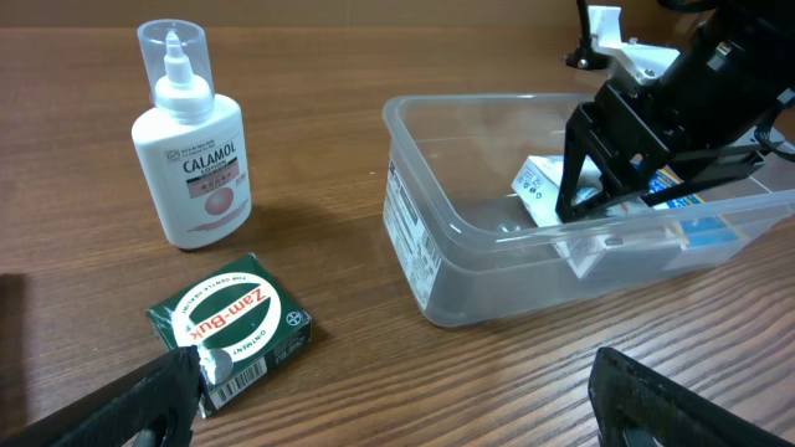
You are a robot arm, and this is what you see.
Should the TCP slide left or right to align with the white bottle at (189, 140)?
Answer:
My answer: left.
Should the TCP slide left or right to align with the green pack at (232, 316)?
Answer:
My answer: left.
Should the TCP slide left or right to align with the container at (487, 265)?
Answer:
My answer: right.
How far in front of the end effector tip, along its axis, is the green pack at (232, 316)?
Answer:
Close to 10.1 cm.
